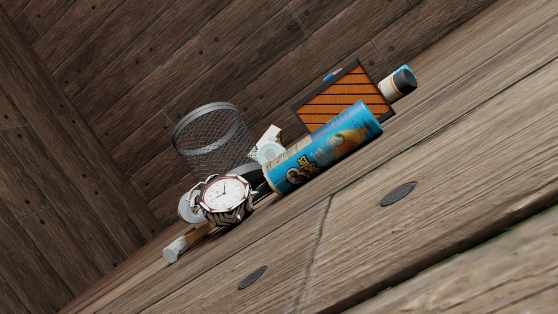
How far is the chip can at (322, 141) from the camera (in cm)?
75.0
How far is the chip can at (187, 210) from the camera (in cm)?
99.3
